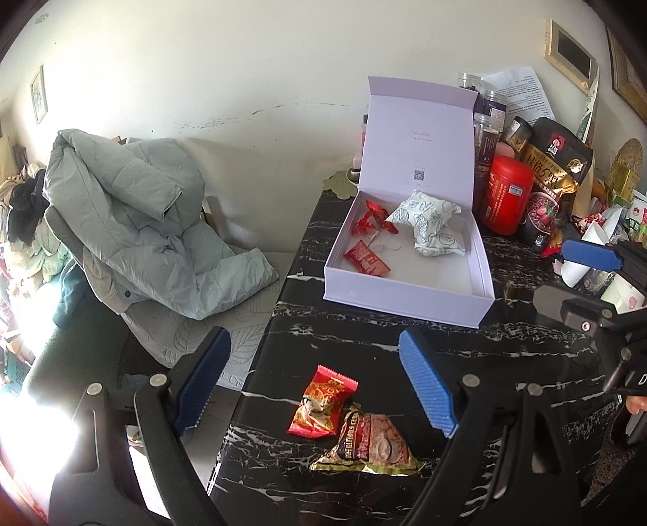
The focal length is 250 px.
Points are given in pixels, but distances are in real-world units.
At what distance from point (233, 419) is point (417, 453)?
201 mm

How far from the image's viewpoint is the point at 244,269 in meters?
0.718

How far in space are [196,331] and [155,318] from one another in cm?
12.6

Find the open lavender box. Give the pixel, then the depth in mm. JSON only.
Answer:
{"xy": [409, 295], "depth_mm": 285}

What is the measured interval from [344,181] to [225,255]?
45.8 cm

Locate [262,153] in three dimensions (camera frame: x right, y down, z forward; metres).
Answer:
(-0.161, -0.317, 0.685)

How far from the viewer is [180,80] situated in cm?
54.4

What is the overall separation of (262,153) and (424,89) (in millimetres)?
490

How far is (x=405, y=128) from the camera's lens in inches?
16.65

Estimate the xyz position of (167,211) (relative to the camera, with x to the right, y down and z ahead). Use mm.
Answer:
(-402, -131, 578)

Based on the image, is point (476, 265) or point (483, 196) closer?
point (476, 265)

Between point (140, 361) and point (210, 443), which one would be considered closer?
point (140, 361)

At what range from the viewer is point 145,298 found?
0.572 metres

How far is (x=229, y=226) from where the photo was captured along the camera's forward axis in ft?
2.973

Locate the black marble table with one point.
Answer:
(526, 364)

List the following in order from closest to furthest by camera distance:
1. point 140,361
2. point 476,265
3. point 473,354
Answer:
point 473,354, point 476,265, point 140,361

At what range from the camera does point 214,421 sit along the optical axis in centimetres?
83.2

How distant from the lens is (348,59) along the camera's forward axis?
0.460m

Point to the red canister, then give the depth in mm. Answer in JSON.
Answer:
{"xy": [506, 198], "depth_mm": 376}

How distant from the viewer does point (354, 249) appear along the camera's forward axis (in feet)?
1.276

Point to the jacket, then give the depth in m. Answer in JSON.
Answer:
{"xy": [134, 219], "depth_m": 0.539}
